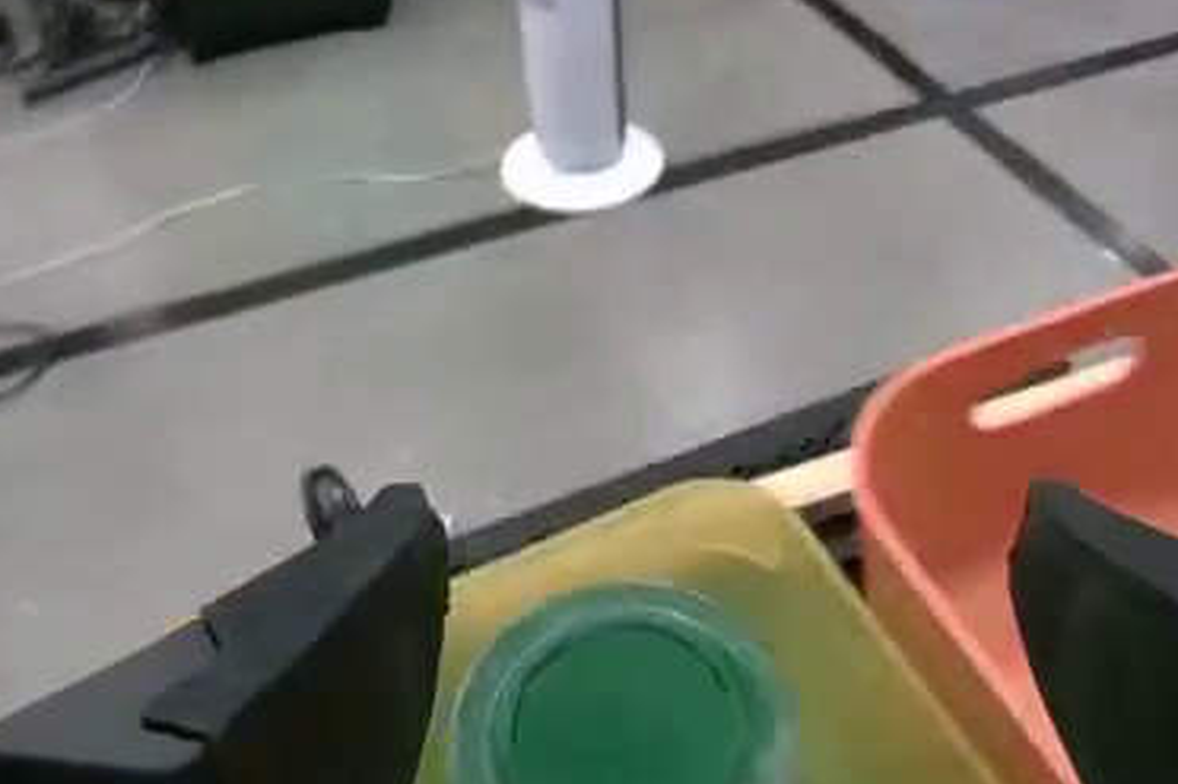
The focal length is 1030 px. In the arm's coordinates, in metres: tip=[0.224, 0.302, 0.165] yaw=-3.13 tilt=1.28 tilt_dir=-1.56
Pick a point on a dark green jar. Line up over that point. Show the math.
Dark green jar: pixel (623, 728)
Where the gripper would land: (714, 726)
Error right in the picture ≈ -0.012 m
Error up in the picture ≈ 0.001 m
Picture right, in the arm's axes = (cos(yaw), sin(yaw)) = (cos(-3.13), sin(-3.13)) = (-1.000, -0.012)
Picture up, in the arm's axes = (-sin(yaw), cos(yaw)) = (0.012, -1.000)
Move = error right · picture right + error up · picture up = -0.012 · (-1.000, -0.012) + 0.001 · (0.012, -1.000) = (0.012, -0.001) m
New position = tip + move = (0.224, 0.302) + (0.012, -0.001) = (0.236, 0.301) m
Distance to move = √(0.012² + (-0.001)²) = 0.012 m
Lined up before moving (within 0.02 m)? 0.012 < 0.02, so yes
